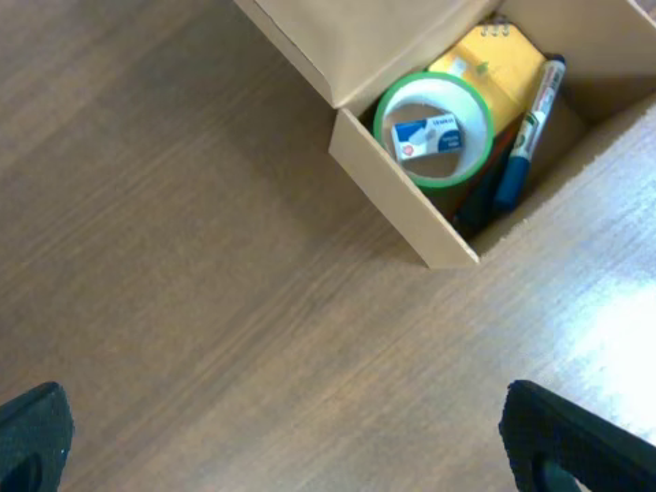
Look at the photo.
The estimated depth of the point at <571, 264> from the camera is 0.391 m.
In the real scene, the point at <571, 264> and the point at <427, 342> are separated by 0.140 m, point to point.
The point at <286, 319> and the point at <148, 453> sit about 0.162 m from each other.
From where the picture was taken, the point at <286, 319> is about 0.375 m away.
